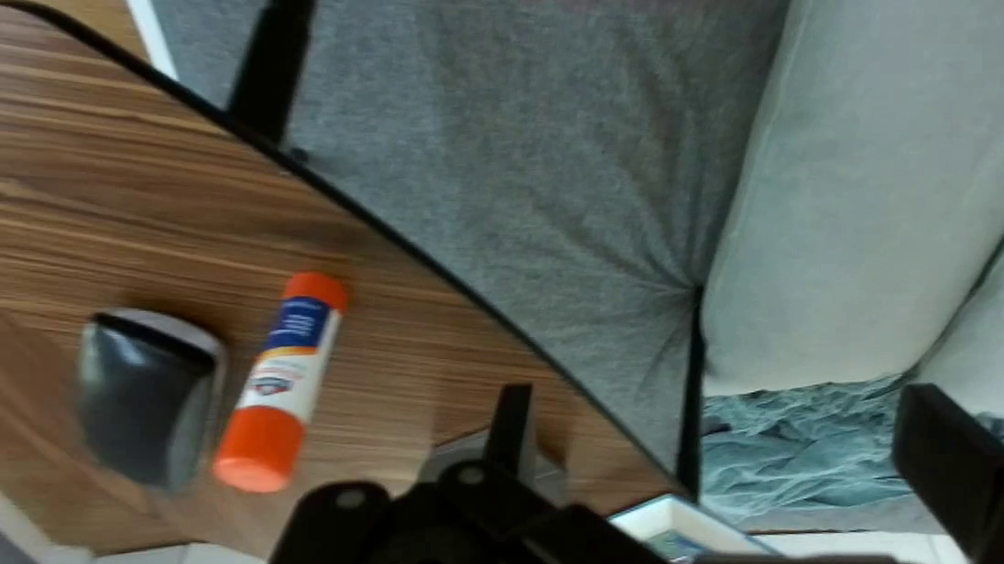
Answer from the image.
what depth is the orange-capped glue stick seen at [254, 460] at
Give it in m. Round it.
0.27m

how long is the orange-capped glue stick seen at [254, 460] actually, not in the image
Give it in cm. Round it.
11cm

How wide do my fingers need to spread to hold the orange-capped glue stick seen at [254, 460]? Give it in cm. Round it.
3cm

